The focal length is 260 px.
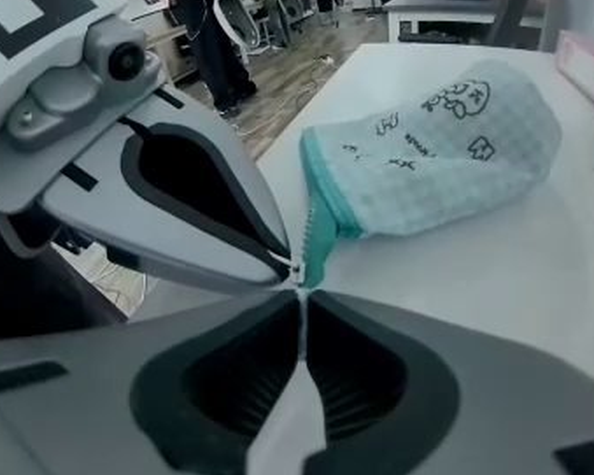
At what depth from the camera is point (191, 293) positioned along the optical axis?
0.542 ft

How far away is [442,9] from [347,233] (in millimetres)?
1251

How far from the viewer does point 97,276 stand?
1264 millimetres

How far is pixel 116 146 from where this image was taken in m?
0.095

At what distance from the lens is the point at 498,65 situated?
12.0 cm

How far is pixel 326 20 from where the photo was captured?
153.74 inches

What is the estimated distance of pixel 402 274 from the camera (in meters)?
0.144

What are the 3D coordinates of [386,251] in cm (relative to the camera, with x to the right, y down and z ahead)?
(5.3, 1.0, 15.4)

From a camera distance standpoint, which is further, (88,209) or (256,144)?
(256,144)

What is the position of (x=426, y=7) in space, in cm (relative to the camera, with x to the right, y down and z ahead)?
(56.7, -95.0, 76.5)

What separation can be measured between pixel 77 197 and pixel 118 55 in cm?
5.8

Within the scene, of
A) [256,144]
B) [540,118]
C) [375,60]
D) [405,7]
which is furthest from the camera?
[256,144]

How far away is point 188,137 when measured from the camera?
113 mm

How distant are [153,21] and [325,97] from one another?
4.020 m

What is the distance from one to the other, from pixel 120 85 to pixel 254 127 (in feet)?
6.445

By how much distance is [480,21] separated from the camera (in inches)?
27.91

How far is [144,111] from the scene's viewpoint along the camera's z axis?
0.346 ft

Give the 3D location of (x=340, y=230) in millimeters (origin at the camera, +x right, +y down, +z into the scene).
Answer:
(25, -4, 153)

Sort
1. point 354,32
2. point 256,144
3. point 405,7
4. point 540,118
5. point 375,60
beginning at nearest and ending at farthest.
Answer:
point 540,118 → point 375,60 → point 405,7 → point 256,144 → point 354,32

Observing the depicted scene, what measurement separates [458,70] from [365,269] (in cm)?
33.8

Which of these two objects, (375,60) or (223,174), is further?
(375,60)

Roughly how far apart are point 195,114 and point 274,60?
362.1 cm

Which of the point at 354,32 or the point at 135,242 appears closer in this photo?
the point at 135,242
